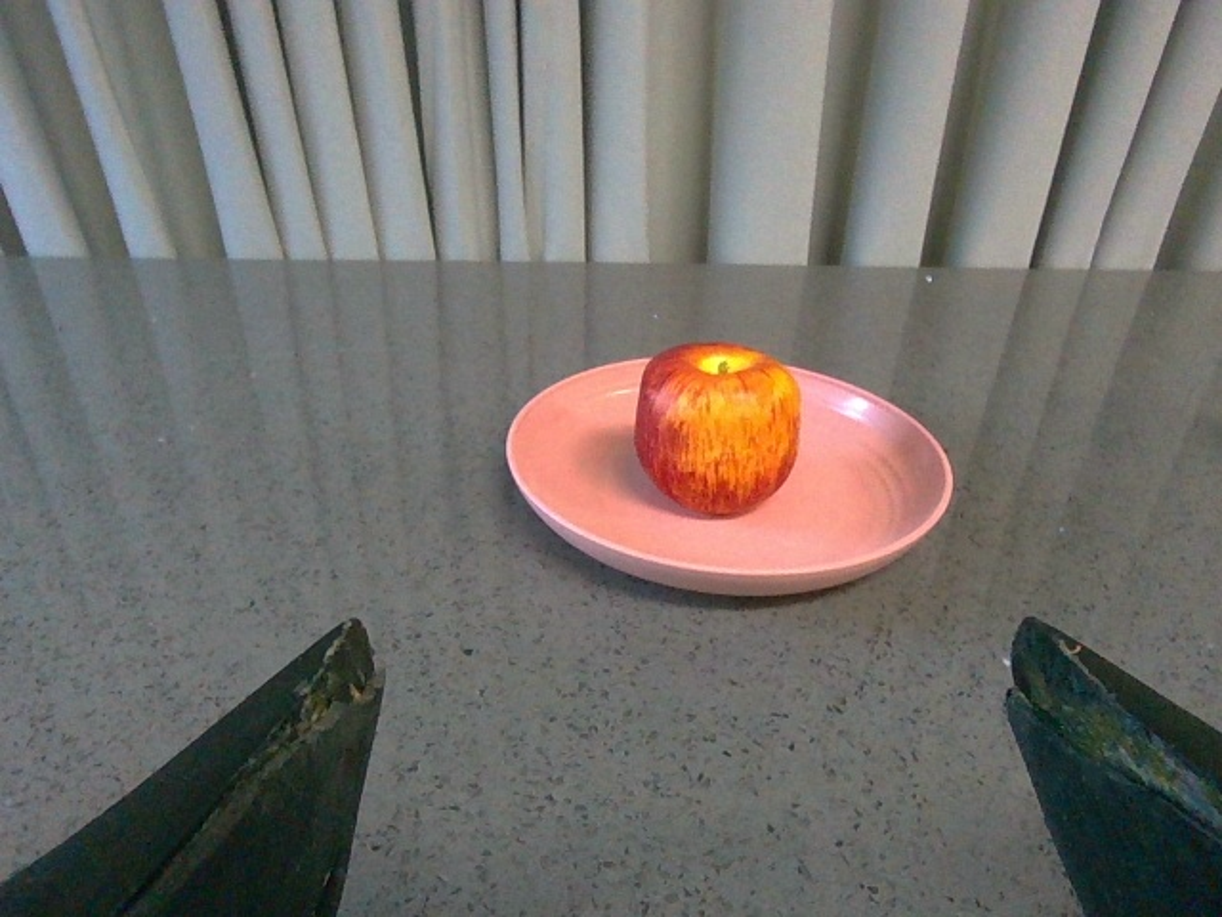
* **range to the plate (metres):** 0.329
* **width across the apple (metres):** 0.065
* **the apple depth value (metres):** 0.296
